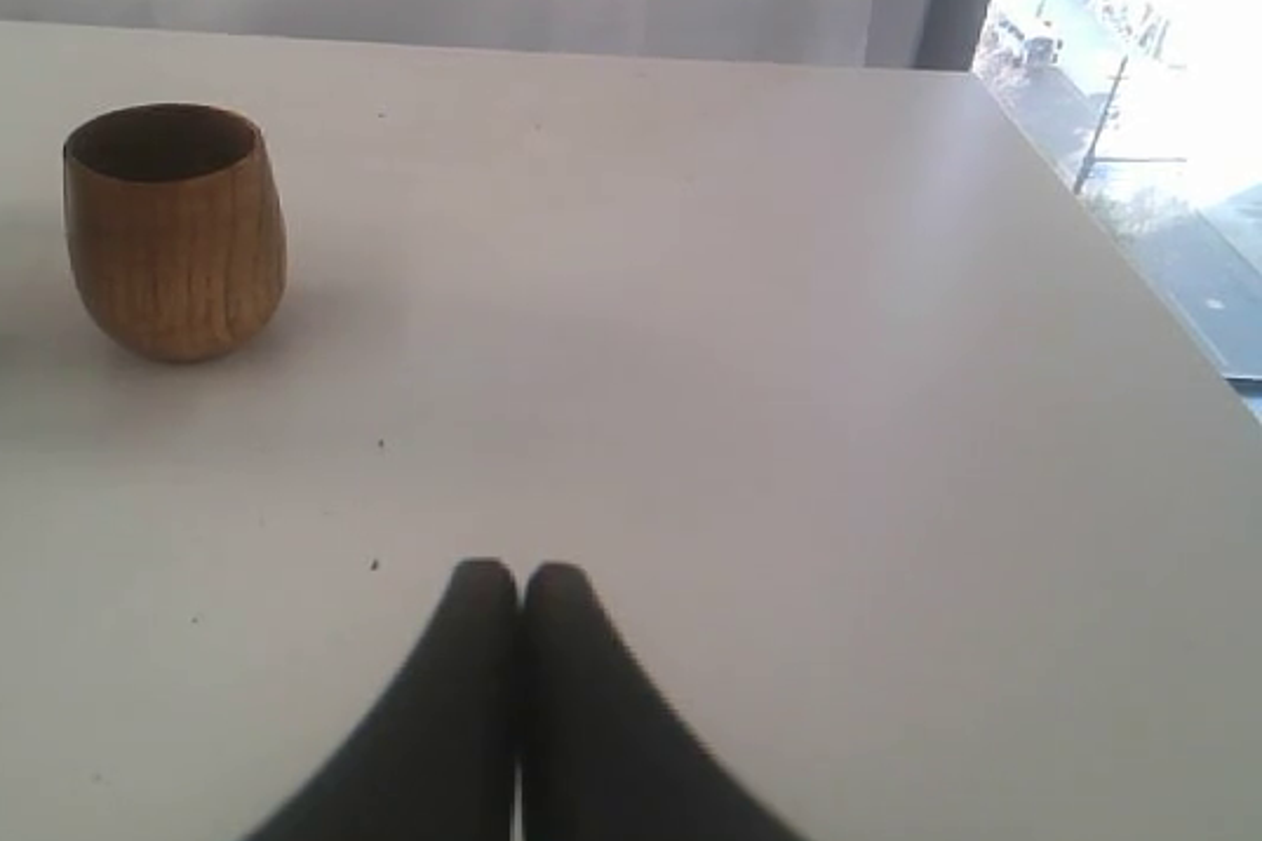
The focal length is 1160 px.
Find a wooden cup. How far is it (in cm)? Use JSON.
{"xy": [172, 203], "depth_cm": 41.4}
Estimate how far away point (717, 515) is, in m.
0.398
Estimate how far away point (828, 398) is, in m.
0.458
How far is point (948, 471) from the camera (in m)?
0.425
